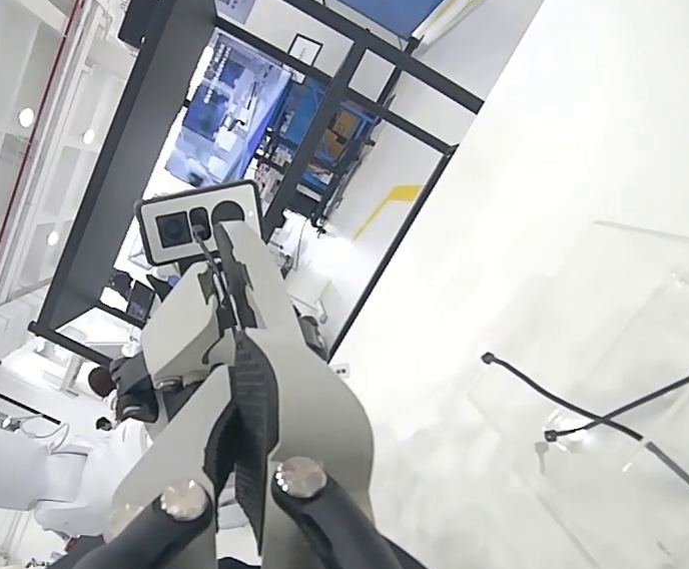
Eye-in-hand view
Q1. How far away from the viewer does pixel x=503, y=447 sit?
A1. 276 millimeters.

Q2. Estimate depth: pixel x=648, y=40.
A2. 344 millimeters.

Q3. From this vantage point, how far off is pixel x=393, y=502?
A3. 330 millimeters.

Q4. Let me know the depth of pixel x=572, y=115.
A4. 385 millimeters.

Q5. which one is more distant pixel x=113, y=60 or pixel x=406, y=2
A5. Pixel x=113, y=60.

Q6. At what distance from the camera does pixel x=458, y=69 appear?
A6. 2322 millimeters.

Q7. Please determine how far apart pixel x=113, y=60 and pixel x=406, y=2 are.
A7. 2660 millimeters.

